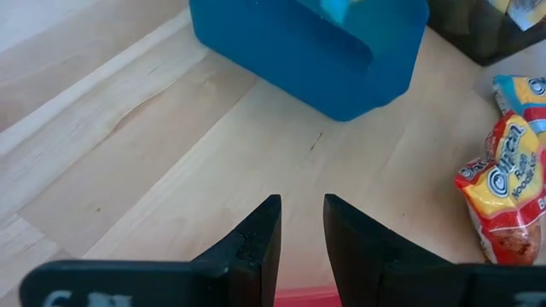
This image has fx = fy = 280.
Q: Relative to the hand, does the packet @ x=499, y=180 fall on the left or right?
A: Right.
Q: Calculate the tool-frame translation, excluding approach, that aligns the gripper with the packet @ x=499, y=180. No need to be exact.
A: Right by 17cm, down by 4cm.
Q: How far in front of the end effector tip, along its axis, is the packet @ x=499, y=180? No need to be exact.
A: 11cm.
